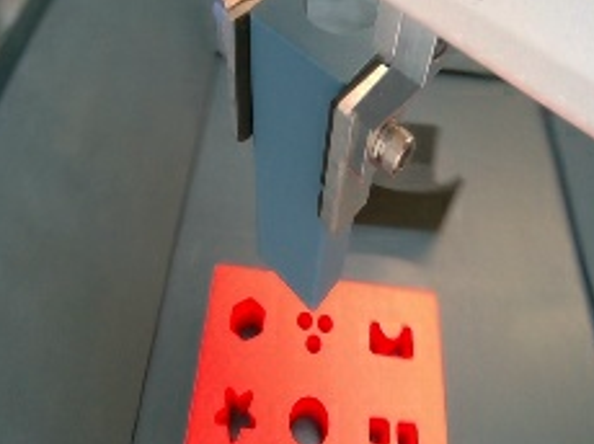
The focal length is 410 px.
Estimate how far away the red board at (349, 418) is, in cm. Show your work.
True size ≈ 23.0 cm
Endpoints: (189, 418), (445, 418)
Size in the image = 445 − 189 = 256 px
Depth = focal length × true size ÷ size in the image = 410 × 23.0 ÷ 256 = 36.8 cm
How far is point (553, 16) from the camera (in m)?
0.062
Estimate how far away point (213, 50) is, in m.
0.633
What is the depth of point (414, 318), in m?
0.400
